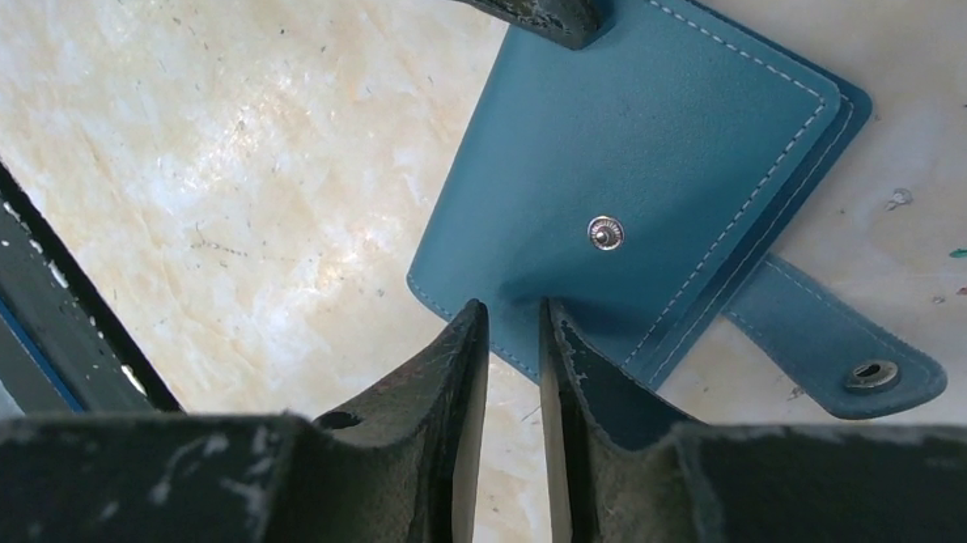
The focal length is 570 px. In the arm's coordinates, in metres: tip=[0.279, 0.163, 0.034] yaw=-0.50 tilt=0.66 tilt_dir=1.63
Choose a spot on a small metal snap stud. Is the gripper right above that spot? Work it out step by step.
Small metal snap stud: pixel (607, 233)
Going straight down, the gripper lands at: (516, 306)
Offset right in the picture ~ 0.024 m
Offset up in the picture ~ 0.025 m
Picture right, in the arm's axes = (cos(yaw), sin(yaw)) = (cos(-0.50), sin(-0.50)) = (0.878, -0.479)
Picture up, in the arm's axes = (-sin(yaw), cos(yaw)) = (0.479, 0.878)
Move = offset right * picture right + offset up * picture up = 0.024 * (0.878, -0.479) + 0.025 * (0.479, 0.878) = (0.033, 0.010) m
Goal = tip + move = (0.279, 0.163) + (0.033, 0.010) = (0.312, 0.173) m
Distance to move = sqrt(0.033**2 + 0.010**2) = 0.034 m
Lined up (within 0.02 m)? 0.034 >= 0.02, so no
